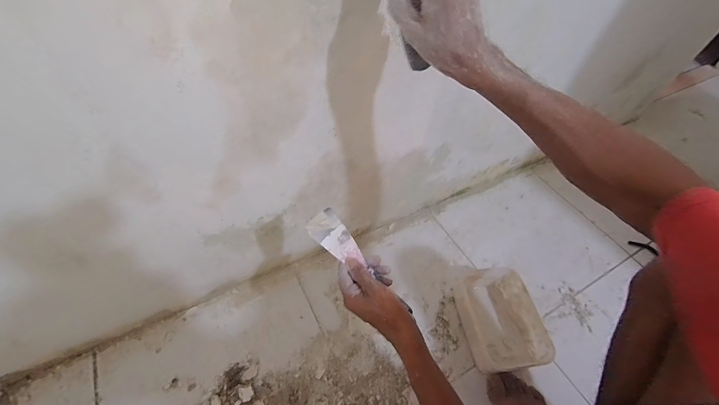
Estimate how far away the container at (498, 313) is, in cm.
66.6
